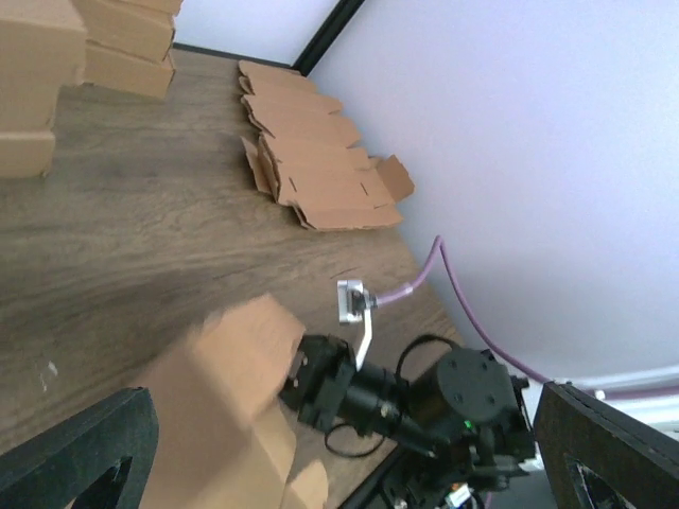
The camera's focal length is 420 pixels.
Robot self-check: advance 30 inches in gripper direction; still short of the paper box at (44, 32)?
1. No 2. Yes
1
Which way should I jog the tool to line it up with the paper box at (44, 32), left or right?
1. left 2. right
1
